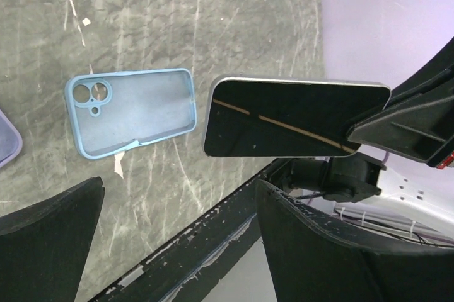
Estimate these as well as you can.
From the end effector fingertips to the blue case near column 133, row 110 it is 15.5 centimeters.
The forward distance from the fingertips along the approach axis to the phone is 7.5 centimeters.
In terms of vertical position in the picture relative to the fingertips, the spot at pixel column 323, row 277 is further down.
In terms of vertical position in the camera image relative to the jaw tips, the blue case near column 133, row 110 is further up.
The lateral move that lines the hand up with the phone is 7.5 centimeters right.
